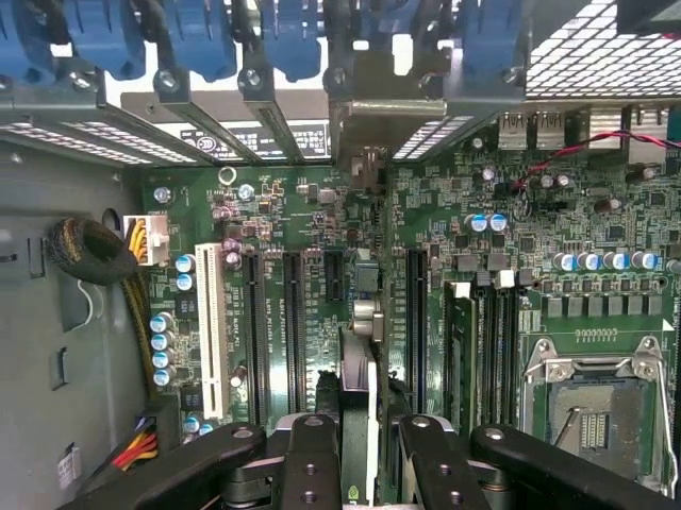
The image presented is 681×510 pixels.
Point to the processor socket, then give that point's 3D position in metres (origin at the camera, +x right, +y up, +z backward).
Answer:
(601, 408), at (0.138, -0.079, -0.219)

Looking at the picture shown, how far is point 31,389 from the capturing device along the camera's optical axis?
0.463 ft

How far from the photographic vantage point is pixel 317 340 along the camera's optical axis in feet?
0.70

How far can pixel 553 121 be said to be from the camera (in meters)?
0.19

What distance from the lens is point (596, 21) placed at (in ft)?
0.34

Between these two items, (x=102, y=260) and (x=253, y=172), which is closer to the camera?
(x=102, y=260)

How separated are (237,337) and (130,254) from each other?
68mm

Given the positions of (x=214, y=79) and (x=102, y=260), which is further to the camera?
(x=102, y=260)

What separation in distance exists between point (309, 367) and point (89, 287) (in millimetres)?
107

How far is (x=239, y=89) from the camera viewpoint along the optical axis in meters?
0.10

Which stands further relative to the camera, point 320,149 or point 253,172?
point 253,172

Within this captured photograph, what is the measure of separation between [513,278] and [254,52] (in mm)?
153

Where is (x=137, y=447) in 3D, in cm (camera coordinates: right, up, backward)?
(-9.0, -8.4, -18.4)

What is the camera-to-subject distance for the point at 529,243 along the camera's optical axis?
0.21m

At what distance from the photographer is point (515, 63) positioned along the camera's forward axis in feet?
0.32

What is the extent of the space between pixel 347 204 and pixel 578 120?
0.369ft

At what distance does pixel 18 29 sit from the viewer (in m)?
0.09

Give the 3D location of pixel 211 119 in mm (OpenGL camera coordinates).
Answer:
(-37, 41, -120)

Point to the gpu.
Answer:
(359,352)
